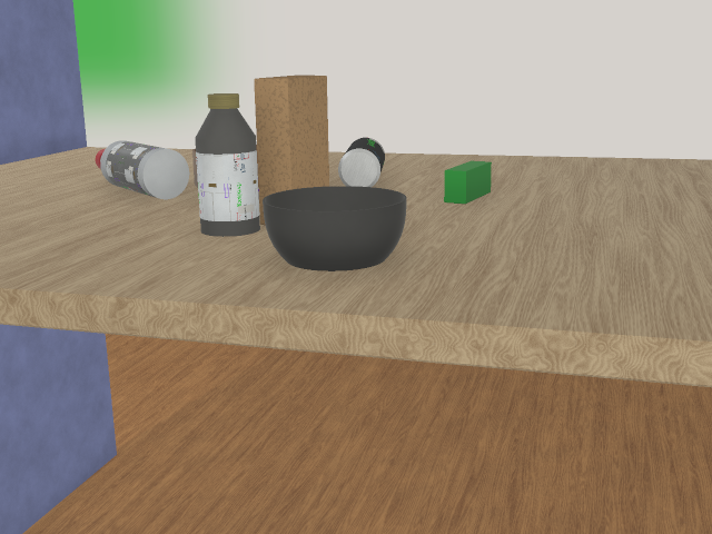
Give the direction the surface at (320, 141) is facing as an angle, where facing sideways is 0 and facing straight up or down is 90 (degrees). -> 0°
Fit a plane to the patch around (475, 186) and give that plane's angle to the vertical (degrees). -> 0°
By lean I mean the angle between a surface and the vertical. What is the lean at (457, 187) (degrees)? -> 0°
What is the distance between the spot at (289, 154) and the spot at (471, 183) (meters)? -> 0.240 metres
